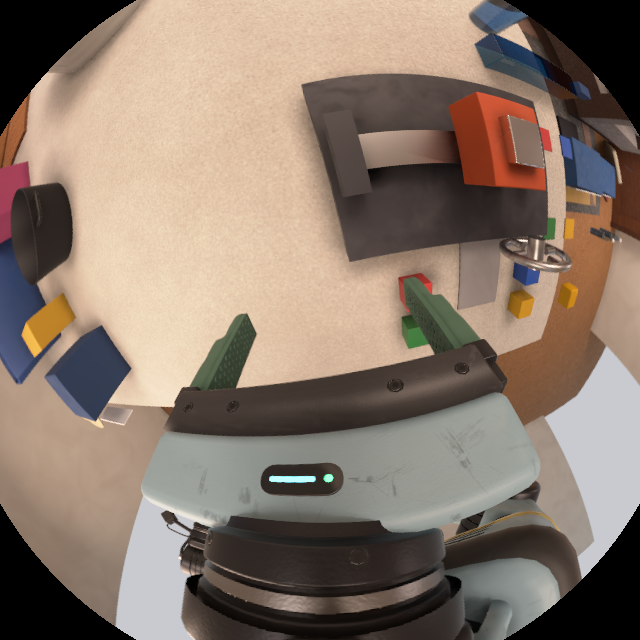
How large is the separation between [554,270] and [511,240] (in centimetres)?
10.6

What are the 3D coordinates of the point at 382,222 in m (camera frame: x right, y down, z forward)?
(0.082, -0.128, 0.266)

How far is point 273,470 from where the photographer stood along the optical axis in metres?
0.043

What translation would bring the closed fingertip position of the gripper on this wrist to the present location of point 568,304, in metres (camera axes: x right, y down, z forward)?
(0.296, -0.010, -0.007)

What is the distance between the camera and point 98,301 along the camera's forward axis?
38.4 centimetres

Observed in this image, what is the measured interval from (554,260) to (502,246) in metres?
0.080

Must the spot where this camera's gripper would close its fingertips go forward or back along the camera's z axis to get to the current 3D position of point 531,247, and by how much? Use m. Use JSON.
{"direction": "forward", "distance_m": 0.039}

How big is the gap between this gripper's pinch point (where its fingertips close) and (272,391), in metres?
0.093

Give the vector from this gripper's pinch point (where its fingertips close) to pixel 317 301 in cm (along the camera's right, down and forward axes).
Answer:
(-0.8, -2.4, 23.1)

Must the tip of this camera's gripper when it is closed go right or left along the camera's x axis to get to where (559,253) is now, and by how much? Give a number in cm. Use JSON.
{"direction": "right", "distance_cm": 34.2}

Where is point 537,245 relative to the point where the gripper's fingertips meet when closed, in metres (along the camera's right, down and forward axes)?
(0.284, -0.090, 0.029)

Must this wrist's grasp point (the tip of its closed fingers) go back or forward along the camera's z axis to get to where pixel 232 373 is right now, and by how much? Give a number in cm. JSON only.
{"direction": "back", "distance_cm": 3.3}

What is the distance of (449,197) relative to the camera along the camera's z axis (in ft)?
0.781

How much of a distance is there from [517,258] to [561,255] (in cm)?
10.2

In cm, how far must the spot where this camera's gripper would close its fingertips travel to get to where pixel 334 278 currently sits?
21.7

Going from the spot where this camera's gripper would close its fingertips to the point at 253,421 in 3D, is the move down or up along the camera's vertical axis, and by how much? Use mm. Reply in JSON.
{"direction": "down", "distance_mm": 38}

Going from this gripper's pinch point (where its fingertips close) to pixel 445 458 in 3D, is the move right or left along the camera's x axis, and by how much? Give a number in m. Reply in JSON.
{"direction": "right", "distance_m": 0.023}

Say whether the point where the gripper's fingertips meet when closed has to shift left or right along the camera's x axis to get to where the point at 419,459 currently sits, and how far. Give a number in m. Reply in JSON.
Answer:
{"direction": "right", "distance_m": 0.017}

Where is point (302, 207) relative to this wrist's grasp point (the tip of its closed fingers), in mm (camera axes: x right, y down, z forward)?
(-29, -157, 146)

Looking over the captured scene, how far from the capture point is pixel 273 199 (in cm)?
29.2
